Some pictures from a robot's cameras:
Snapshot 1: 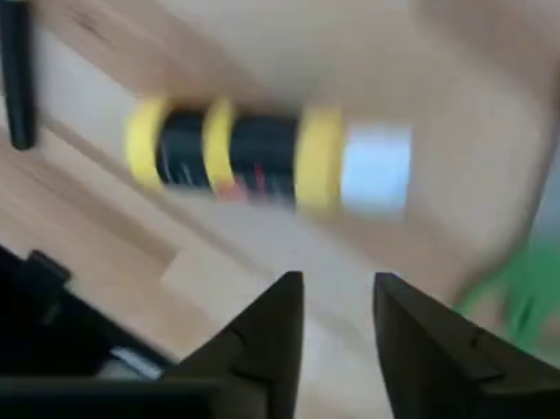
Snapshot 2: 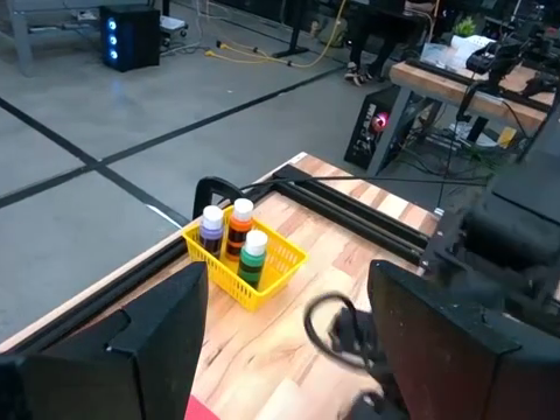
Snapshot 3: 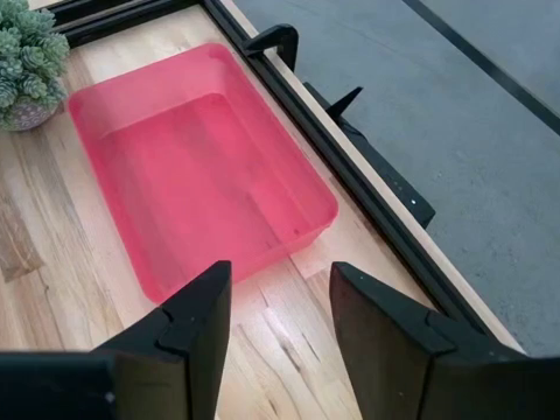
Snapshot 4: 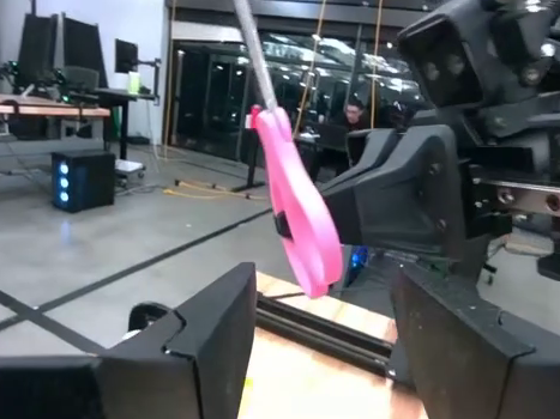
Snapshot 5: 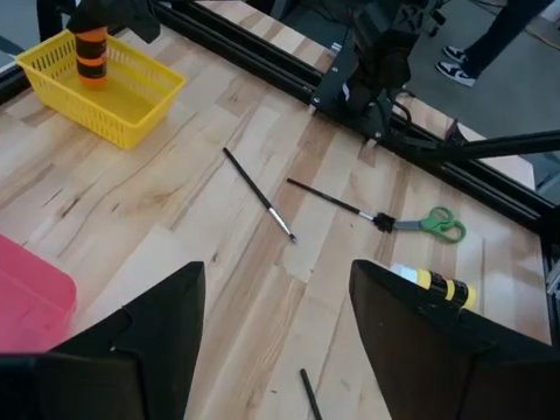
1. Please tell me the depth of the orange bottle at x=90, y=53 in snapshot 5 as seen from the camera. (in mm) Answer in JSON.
{"result_mm": 408}
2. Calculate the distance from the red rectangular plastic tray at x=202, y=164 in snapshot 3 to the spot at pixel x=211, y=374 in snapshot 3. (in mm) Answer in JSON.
{"result_mm": 377}
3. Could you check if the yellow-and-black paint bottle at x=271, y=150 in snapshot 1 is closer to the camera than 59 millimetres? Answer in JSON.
{"result": false}
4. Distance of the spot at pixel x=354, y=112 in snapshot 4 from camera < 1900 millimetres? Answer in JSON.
{"result": false}
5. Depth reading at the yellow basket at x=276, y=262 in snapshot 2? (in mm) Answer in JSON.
{"result_mm": 588}
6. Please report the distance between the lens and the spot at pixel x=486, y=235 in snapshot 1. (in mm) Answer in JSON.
{"result_mm": 174}
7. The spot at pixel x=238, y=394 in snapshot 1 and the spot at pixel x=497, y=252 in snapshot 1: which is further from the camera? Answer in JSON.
{"result": "spot at pixel x=497, y=252 in snapshot 1"}
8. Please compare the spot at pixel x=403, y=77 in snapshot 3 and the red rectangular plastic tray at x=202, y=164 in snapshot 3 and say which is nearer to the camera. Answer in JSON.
{"result": "red rectangular plastic tray at x=202, y=164 in snapshot 3"}
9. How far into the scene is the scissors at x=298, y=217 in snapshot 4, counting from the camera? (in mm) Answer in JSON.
{"result_mm": 140}
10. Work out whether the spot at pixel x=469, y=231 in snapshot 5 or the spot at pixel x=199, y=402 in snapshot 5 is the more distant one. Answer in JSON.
{"result": "spot at pixel x=469, y=231 in snapshot 5"}
